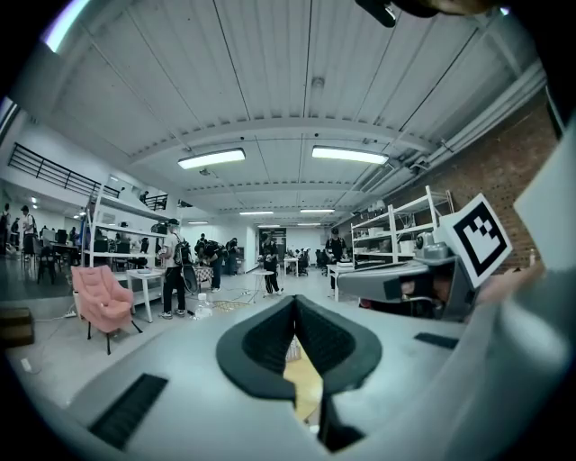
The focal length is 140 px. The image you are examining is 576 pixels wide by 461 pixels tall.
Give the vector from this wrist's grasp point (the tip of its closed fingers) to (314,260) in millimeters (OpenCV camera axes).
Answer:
(973, 1144, 5149)

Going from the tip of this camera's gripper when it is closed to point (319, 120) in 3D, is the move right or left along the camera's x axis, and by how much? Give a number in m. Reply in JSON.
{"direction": "right", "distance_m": 0.405}

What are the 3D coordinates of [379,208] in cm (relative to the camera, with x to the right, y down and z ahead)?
(215.7, -53.1, 291.8)

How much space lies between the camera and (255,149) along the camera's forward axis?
219.1 cm

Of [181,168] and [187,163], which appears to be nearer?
[187,163]

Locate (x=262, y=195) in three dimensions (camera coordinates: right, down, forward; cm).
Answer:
(-86.7, -109.9, 419.5)

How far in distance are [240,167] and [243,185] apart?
33.18 inches

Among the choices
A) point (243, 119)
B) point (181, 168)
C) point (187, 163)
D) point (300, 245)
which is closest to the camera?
point (243, 119)

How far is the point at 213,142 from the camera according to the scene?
6.234 feet

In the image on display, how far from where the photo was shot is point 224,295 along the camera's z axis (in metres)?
3.028

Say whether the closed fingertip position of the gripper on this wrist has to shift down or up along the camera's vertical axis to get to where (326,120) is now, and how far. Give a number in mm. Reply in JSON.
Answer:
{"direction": "up", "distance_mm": 1574}

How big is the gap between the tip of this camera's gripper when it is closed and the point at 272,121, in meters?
2.122

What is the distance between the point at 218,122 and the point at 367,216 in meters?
4.117

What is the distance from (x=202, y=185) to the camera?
134.60 inches

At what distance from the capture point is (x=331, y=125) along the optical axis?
1.532 m

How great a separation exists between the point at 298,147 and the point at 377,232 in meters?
2.646

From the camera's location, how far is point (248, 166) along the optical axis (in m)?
2.699

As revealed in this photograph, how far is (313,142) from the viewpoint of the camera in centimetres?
206.3

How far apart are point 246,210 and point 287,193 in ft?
6.133

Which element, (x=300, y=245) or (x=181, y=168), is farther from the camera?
(x=300, y=245)

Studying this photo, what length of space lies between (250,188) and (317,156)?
2.216 meters

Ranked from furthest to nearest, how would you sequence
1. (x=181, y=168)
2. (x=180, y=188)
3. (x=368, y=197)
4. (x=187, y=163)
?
(x=368, y=197), (x=180, y=188), (x=181, y=168), (x=187, y=163)

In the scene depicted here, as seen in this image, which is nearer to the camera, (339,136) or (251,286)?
(339,136)

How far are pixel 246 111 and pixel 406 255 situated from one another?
134.61 inches

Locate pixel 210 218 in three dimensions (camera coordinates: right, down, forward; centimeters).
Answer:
(-330.8, -50.4, 518.9)

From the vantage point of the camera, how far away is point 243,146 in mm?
2089

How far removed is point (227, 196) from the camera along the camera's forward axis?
4122 millimetres
